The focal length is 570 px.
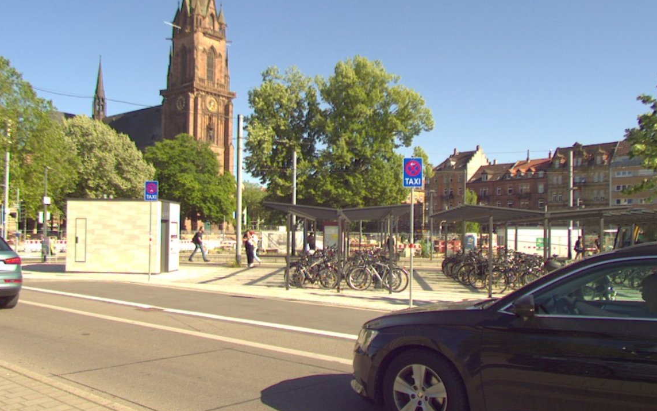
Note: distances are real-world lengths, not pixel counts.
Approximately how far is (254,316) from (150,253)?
11.7 metres

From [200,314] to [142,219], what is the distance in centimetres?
1129

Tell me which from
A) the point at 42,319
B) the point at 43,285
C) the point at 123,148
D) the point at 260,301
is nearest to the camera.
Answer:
the point at 42,319

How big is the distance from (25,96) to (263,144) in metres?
28.4

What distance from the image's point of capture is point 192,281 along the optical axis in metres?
20.5

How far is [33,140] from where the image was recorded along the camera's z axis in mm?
62471

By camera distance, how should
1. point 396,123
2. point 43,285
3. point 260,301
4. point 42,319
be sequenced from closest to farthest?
point 42,319 → point 260,301 → point 43,285 → point 396,123

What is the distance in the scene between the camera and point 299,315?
11271 mm

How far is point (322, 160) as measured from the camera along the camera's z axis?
193ft

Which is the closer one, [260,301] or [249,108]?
[260,301]

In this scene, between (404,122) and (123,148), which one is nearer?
(404,122)

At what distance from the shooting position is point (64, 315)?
10.7 meters

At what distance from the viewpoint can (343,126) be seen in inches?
2334

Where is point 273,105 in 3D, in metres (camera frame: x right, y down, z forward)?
(-6.27, -10.95, 64.82)

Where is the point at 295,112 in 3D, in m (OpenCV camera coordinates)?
(-4.09, -10.88, 69.38)

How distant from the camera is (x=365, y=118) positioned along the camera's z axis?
6240 centimetres

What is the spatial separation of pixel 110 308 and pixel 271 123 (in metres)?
52.7

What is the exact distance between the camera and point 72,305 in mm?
12826

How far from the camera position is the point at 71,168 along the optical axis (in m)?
65.7

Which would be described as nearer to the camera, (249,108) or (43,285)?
(43,285)

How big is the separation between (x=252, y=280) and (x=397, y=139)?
42.3 m

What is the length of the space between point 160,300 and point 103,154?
64.5 m

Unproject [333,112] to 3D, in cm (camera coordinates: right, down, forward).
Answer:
(49, -1032, 6570)
